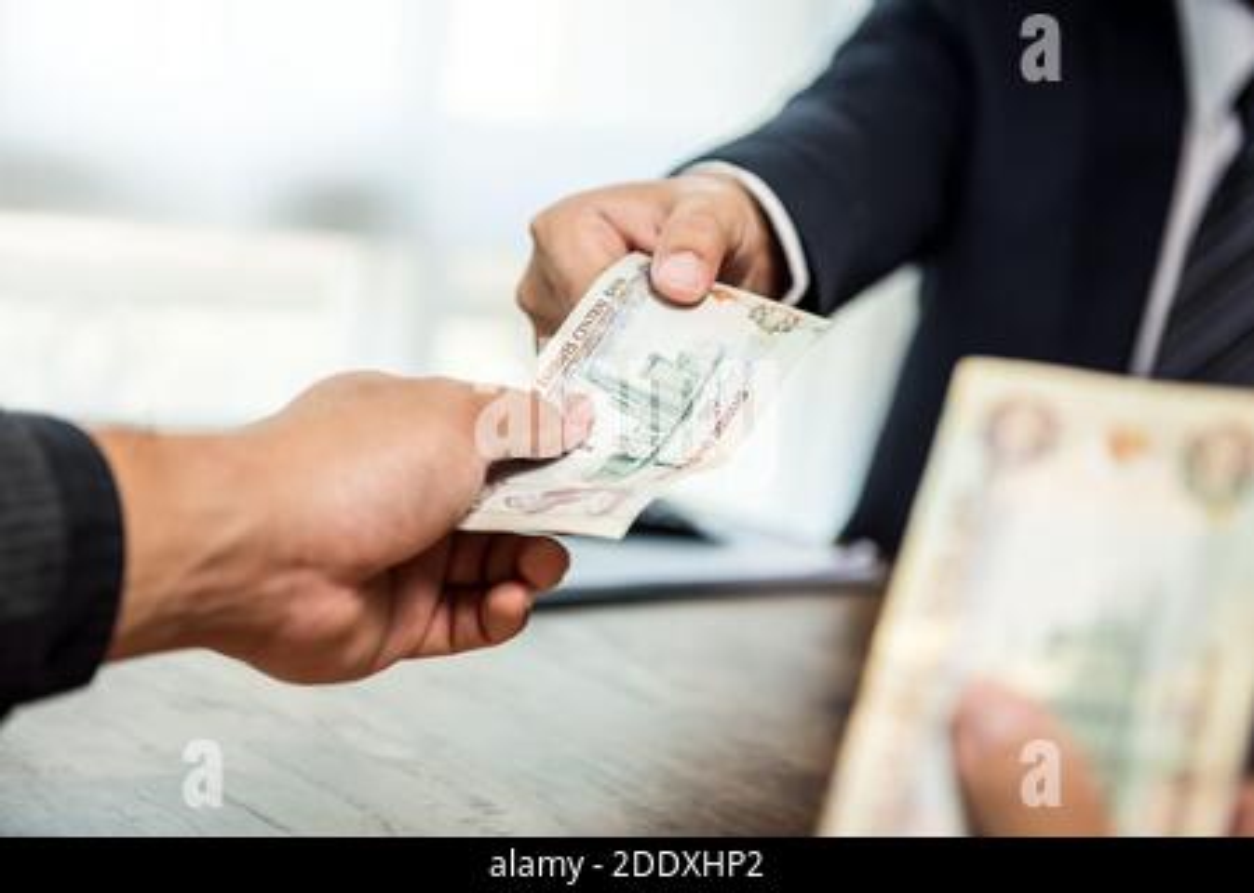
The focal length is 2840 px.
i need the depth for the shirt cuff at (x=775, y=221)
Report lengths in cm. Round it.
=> 103 centimeters.
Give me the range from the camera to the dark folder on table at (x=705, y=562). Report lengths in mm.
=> 1222 millimeters.
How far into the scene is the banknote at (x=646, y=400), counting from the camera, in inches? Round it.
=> 36 inches.
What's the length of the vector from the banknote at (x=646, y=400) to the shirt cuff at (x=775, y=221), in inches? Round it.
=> 6 inches.
